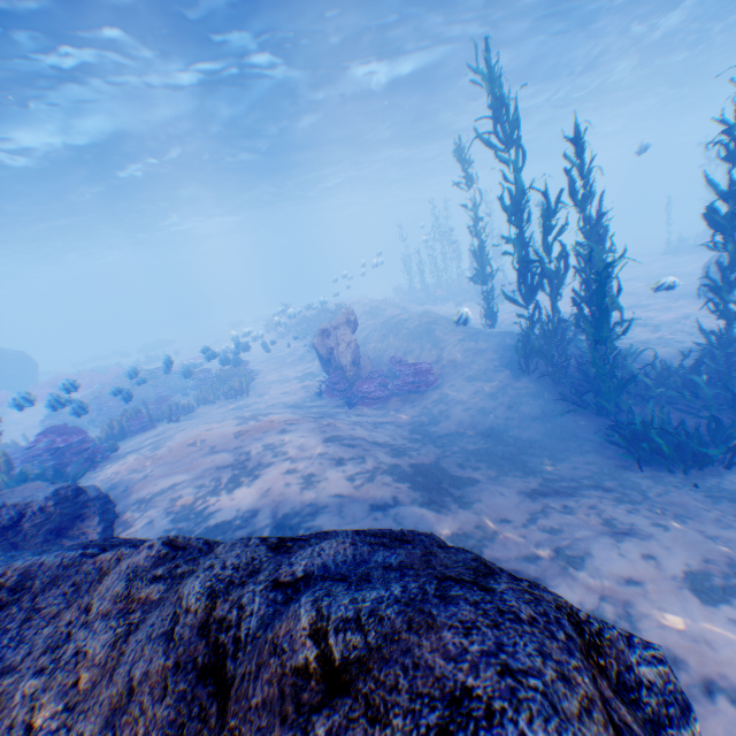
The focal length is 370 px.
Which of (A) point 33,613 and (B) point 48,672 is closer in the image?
(B) point 48,672

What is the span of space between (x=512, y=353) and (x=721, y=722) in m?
9.35

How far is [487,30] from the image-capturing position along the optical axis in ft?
52.0

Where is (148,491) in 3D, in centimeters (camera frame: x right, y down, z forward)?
(-367, 207, 616)

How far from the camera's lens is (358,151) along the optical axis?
1141 inches

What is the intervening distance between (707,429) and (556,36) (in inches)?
805

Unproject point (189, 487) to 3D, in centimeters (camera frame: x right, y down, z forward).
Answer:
(-292, 194, 601)

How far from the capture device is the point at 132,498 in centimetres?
606

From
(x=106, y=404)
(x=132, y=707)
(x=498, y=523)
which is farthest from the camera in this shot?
(x=106, y=404)

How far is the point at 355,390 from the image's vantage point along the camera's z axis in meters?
12.3

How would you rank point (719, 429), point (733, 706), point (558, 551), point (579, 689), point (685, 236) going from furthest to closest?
point (685, 236), point (719, 429), point (558, 551), point (733, 706), point (579, 689)

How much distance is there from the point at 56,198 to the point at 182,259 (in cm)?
5533

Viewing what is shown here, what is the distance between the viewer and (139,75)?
13.7m

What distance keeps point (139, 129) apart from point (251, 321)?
30.9 metres

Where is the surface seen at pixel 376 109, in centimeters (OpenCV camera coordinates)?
(51, -1523, 2170)

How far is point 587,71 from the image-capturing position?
23078mm

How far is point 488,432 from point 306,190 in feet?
122

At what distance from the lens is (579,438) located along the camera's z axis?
7688 millimetres

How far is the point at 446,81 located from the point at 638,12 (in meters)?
8.87

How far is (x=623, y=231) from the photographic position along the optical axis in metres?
62.5

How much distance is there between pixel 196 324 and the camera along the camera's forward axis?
6725cm

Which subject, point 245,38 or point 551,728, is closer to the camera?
point 551,728
